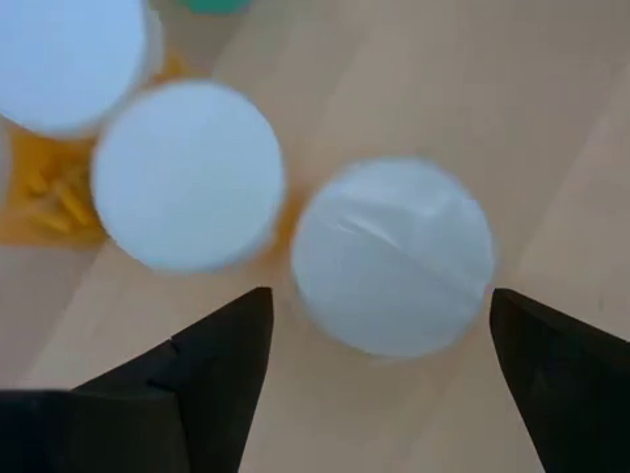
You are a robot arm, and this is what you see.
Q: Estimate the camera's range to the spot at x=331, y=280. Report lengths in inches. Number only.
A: 3.9
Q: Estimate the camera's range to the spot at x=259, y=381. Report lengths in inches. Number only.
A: 3.9
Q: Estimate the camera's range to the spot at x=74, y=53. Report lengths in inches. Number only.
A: 4.2
